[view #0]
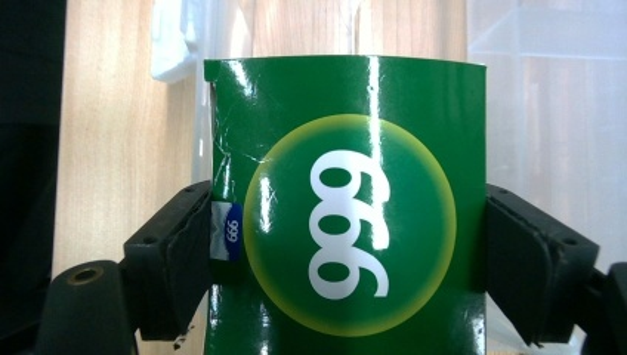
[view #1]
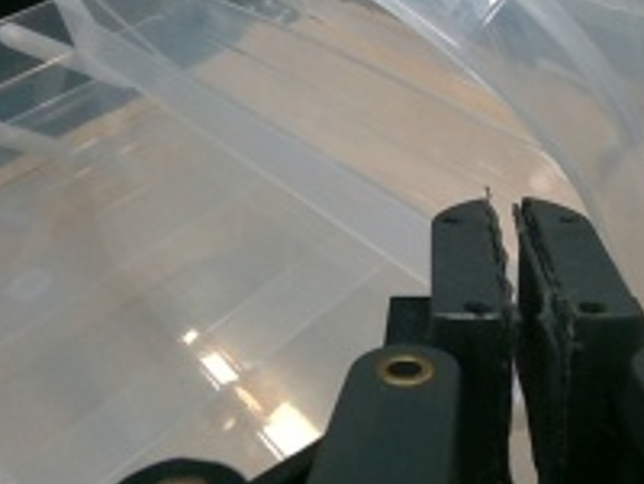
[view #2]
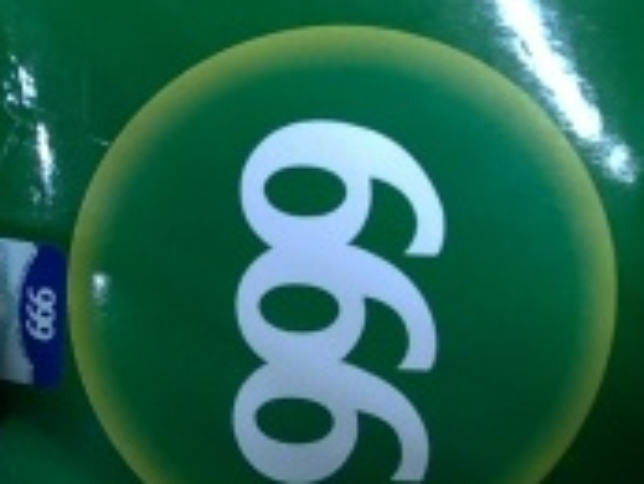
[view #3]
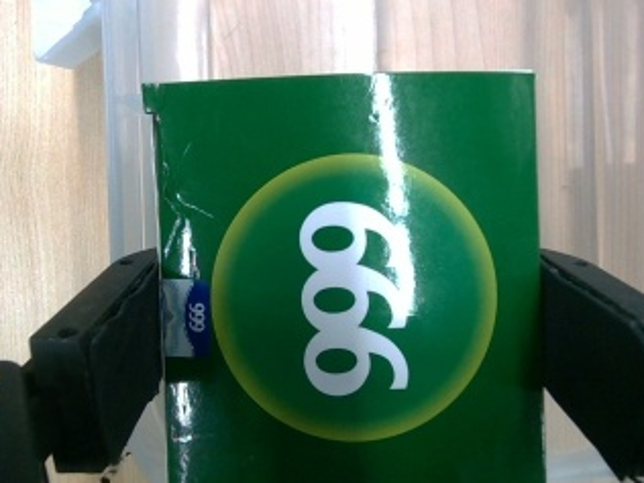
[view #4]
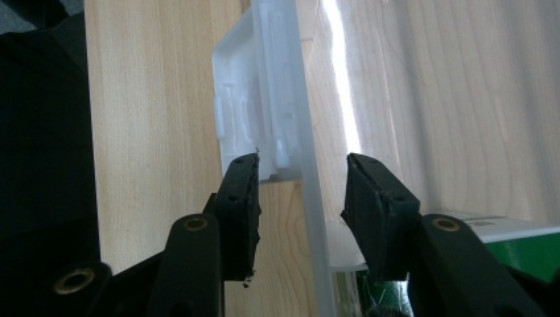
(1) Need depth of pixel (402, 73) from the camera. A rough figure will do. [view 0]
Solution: 8 cm.
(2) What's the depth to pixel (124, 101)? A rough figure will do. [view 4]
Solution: 19 cm.
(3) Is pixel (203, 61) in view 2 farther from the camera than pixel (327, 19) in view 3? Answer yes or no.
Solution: No.
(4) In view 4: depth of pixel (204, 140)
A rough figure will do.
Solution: 19 cm.
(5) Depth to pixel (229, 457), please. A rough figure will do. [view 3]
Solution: 8 cm.
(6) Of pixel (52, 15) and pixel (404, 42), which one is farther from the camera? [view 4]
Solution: Pixel (52, 15).
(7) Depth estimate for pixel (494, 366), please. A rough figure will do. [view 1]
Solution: 8 cm.
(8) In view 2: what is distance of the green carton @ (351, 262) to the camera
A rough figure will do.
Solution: 8 cm.
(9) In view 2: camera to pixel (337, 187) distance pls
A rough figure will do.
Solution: 8 cm.
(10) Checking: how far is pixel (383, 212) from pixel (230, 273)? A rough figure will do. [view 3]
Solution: 3 cm.
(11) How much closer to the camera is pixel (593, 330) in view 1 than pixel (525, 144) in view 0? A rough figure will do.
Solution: 17 cm.
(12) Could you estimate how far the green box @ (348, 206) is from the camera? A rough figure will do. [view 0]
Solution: 8 cm.
